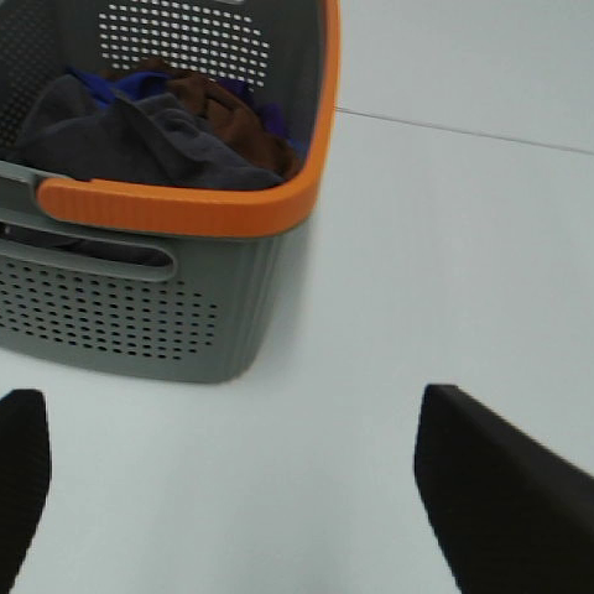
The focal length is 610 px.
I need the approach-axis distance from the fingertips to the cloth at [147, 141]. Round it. 0.35 m
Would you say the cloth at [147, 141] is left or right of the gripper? left
